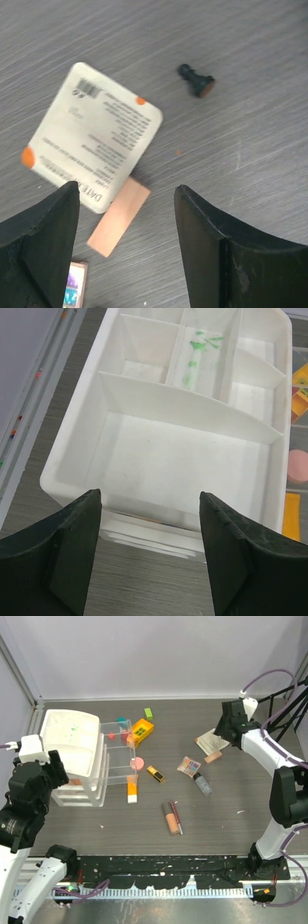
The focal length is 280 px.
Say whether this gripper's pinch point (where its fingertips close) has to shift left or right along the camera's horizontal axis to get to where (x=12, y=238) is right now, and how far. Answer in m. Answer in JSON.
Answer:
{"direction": "left", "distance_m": 0.024}

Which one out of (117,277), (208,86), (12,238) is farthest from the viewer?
(117,277)

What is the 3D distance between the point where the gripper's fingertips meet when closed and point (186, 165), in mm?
119

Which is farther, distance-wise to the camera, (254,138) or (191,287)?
(254,138)

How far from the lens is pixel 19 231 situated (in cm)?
8.0

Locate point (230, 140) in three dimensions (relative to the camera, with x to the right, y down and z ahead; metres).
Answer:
(0.068, -0.012, 0.255)

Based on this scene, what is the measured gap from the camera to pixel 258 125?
10.00 inches

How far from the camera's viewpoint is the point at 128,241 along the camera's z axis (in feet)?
0.86

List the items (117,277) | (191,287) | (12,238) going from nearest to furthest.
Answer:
(12,238) < (191,287) < (117,277)

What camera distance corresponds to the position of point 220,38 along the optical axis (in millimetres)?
253

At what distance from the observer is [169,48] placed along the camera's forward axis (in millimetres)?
255

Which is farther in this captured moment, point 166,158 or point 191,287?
point 166,158

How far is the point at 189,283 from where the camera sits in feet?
0.36

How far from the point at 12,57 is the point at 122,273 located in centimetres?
23.6

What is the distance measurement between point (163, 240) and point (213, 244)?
191 millimetres

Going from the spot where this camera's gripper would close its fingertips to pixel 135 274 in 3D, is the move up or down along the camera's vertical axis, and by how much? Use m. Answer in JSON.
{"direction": "down", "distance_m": 0.096}

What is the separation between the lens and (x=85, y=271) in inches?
10.27

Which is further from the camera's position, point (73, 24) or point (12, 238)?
point (73, 24)

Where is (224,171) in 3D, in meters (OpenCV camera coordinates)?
(0.063, 0.016, 0.257)

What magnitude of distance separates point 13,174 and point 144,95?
5.97 inches

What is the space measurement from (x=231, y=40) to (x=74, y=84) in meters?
0.15

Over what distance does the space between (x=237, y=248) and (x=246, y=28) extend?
0.24 metres

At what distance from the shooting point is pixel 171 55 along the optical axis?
0.836ft

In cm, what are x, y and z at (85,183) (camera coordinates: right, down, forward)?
(-6.5, 2.8, 25.9)

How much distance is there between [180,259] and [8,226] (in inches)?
8.11

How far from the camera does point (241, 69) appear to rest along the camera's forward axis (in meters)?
0.25

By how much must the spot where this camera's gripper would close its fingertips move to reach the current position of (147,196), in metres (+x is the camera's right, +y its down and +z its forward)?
(0.009, 0.020, 0.112)
